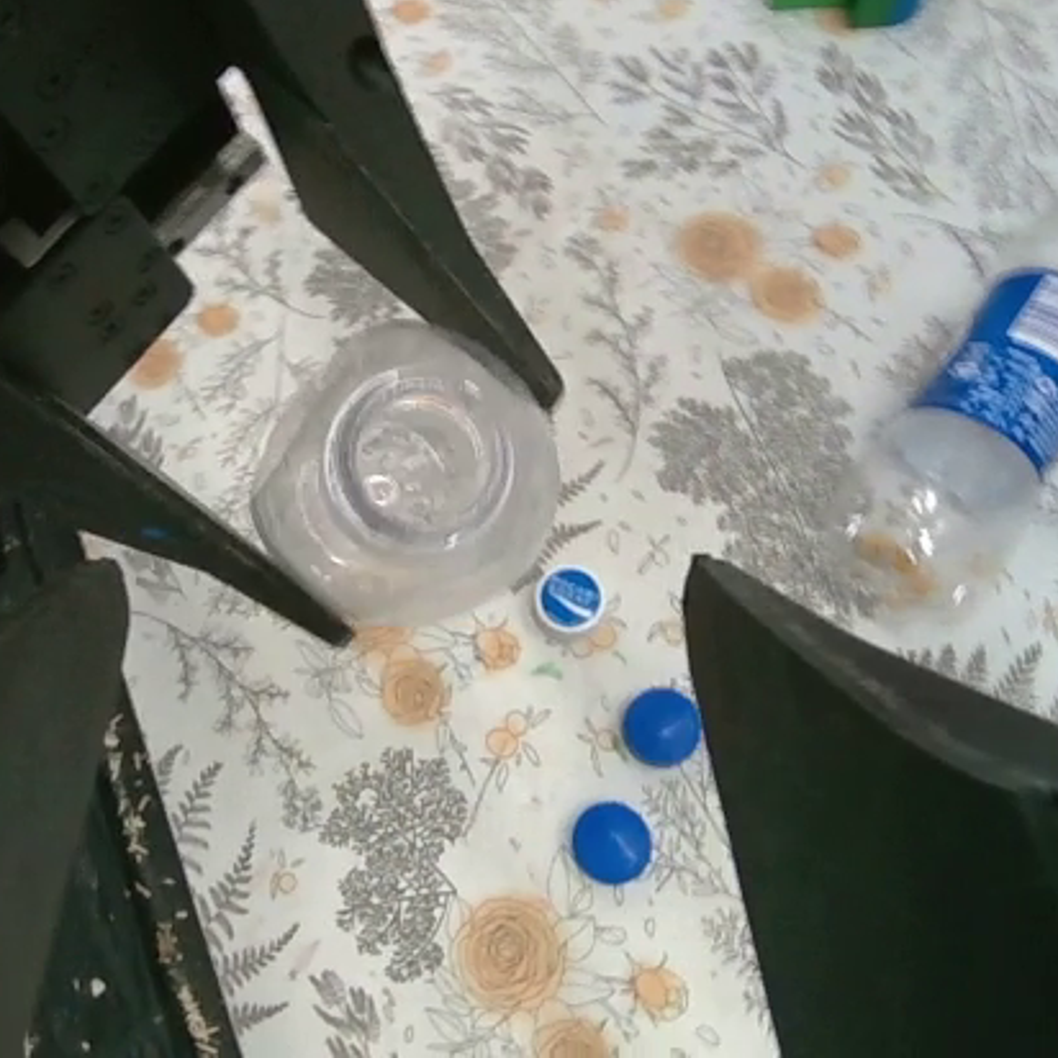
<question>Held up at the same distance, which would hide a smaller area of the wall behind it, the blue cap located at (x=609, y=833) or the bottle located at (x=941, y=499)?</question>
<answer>the blue cap</answer>
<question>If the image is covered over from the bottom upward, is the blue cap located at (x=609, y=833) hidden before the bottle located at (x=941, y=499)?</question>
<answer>yes</answer>
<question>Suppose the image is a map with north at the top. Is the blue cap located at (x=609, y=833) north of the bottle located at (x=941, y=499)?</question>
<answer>no</answer>
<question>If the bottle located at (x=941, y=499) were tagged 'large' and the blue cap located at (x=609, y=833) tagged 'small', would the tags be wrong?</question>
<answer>no</answer>
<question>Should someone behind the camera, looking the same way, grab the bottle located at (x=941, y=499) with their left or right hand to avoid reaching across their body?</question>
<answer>right</answer>
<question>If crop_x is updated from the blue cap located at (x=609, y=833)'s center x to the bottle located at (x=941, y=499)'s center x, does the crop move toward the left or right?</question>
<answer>right</answer>
